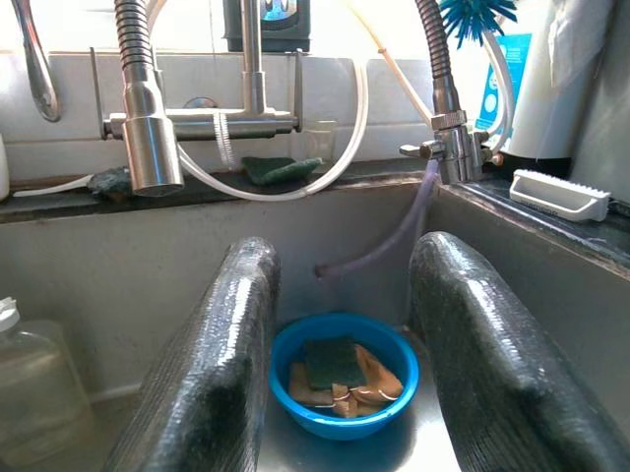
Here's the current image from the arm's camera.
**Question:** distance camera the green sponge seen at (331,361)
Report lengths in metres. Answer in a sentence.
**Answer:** The estimated depth of the green sponge seen at (331,361) from the camera is 0.446 m.

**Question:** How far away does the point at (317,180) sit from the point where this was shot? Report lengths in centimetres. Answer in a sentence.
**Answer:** Looking through the camera, the point at (317,180) is about 41.5 cm away.

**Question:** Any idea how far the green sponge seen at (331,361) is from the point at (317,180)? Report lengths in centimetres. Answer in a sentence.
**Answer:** As the crow flies, the green sponge seen at (331,361) to the point at (317,180) is 20.6 cm.

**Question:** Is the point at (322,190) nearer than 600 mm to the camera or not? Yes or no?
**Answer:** yes

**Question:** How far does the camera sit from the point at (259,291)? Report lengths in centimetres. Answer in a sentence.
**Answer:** The camera is separated from the point at (259,291) by 7.2 cm.

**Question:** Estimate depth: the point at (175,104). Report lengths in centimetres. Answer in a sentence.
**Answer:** Relative to the camera, the point at (175,104) sits at a depth of 40.1 cm.

